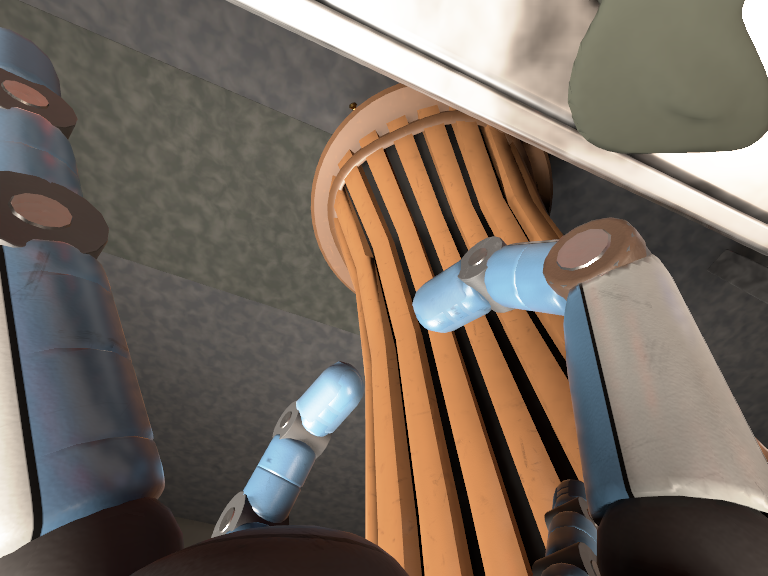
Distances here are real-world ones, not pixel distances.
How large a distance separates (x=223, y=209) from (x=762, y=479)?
1280 mm

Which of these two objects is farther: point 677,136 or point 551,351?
point 551,351

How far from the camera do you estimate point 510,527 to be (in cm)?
27.2

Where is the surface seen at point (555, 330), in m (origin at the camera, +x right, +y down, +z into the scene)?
(0.194, 0.048, 0.407)

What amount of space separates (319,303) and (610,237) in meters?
1.284

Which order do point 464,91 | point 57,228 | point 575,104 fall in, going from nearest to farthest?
point 57,228 < point 575,104 < point 464,91

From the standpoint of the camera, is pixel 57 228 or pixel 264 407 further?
pixel 264 407

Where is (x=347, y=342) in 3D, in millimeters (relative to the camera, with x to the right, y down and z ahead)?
(-145, 216, 1422)

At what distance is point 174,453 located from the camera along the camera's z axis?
1.740 metres

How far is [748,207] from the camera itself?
30.0 centimetres

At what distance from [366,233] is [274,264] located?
62.6cm

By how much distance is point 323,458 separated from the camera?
1761 mm

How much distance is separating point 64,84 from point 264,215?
0.616 metres

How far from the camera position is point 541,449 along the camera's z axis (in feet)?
1.015

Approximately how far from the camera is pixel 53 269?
60 millimetres

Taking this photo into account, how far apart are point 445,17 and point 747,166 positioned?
26.4 cm

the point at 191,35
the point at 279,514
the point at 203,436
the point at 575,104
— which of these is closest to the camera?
the point at 279,514

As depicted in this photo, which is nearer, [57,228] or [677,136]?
[57,228]

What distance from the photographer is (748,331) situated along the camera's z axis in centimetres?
140.1

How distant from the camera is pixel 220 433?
167.3 centimetres

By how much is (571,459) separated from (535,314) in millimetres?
204

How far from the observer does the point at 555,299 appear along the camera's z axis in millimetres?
94

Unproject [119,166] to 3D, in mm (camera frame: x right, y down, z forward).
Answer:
(-807, -371, 1095)
